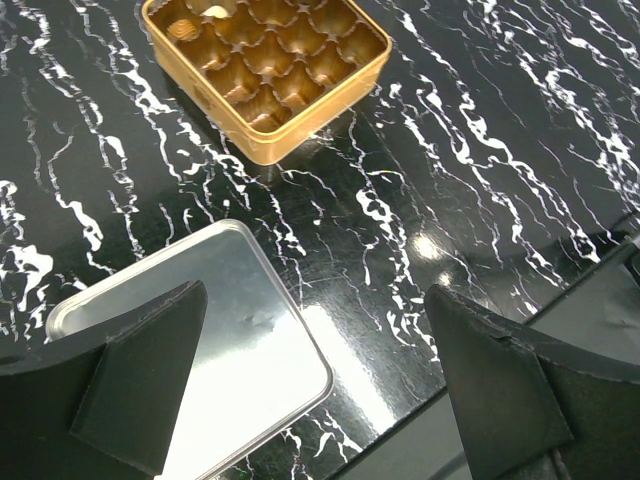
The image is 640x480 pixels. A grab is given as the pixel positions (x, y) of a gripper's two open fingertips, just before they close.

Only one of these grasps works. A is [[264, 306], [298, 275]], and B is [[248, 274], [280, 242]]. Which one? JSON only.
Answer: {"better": "B", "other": "off_balance"}

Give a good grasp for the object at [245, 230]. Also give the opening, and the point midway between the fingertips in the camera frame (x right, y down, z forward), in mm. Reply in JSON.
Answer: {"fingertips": [[247, 274], [278, 240]], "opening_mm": 44, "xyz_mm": [-54, 13, 366]}

